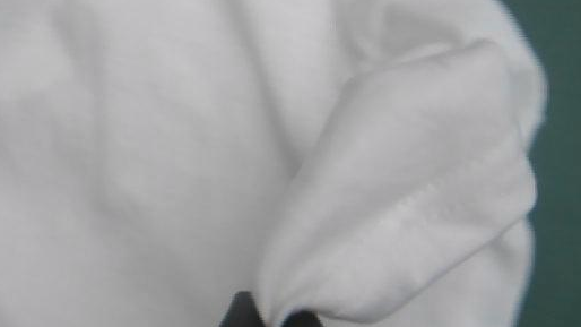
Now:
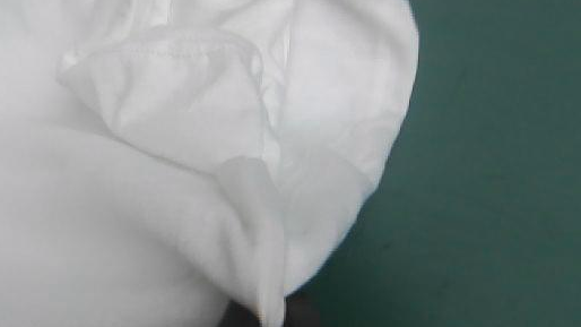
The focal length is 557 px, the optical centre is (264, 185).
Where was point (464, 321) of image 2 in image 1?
out of view
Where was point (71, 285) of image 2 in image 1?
out of view
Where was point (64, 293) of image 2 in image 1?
out of view
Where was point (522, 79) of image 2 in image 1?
out of view
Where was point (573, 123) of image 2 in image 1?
out of view
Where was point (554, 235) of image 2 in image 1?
out of view
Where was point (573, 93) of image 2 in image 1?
out of view
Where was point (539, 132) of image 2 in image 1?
out of view
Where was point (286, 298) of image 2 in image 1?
on the gripper
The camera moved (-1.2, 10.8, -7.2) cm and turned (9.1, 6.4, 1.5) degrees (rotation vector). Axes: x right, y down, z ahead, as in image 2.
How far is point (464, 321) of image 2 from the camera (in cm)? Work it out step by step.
In image 1: out of view, so can't triangulate
Estimated depth ~ 24.6 cm
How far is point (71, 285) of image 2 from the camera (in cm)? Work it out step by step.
In image 1: out of view, so can't triangulate
Estimated depth ~ 22.6 cm
